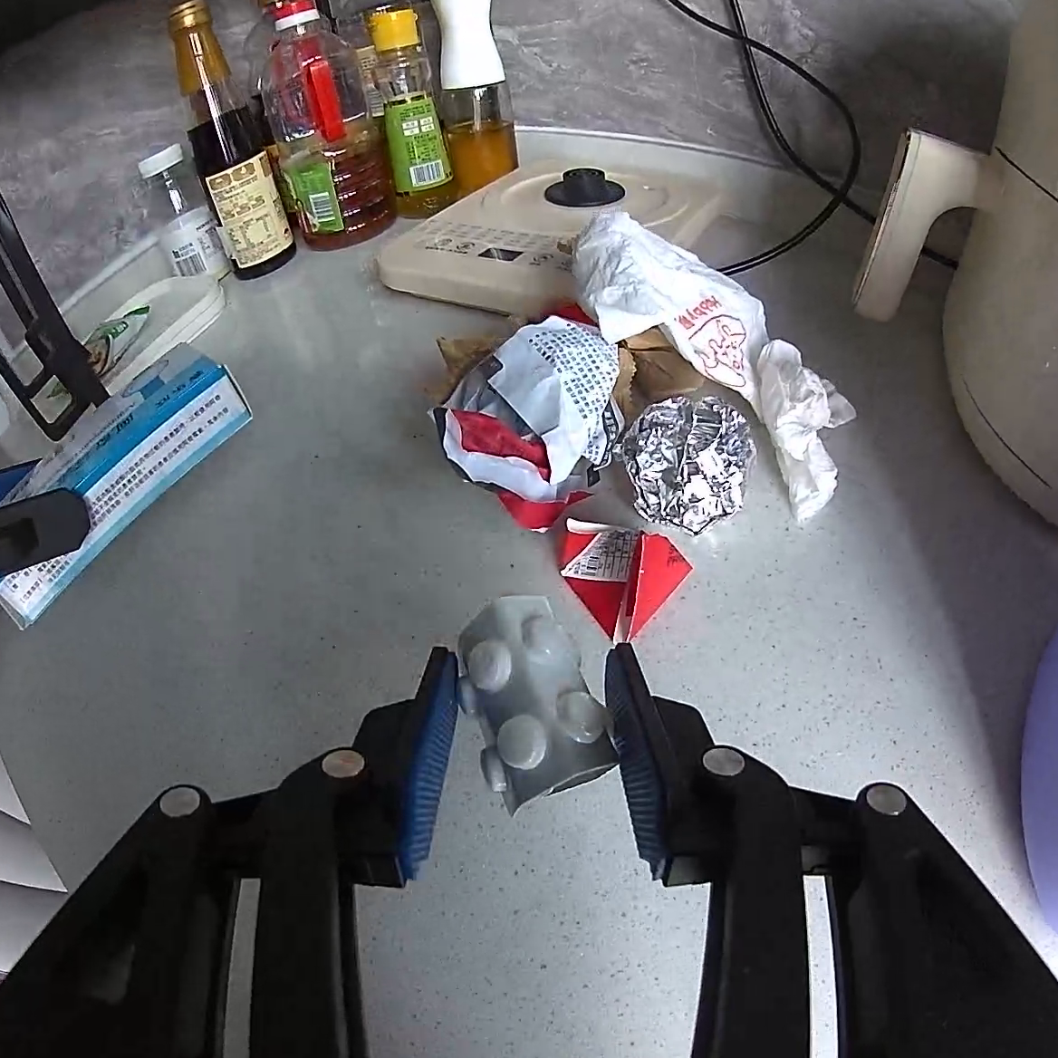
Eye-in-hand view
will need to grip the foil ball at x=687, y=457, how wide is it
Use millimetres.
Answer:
My estimate is 45 millimetres.
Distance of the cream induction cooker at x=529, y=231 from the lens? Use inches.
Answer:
I'd say 12.4 inches.
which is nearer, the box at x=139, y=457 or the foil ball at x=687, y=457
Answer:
The box is the nearer one.
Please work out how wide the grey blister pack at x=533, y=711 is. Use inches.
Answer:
About 1.0 inches, judging by the image.
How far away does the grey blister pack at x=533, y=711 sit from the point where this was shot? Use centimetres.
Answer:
The camera is 10.8 centimetres from the grey blister pack at x=533, y=711.
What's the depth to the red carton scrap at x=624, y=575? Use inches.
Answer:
7.4 inches, roughly.
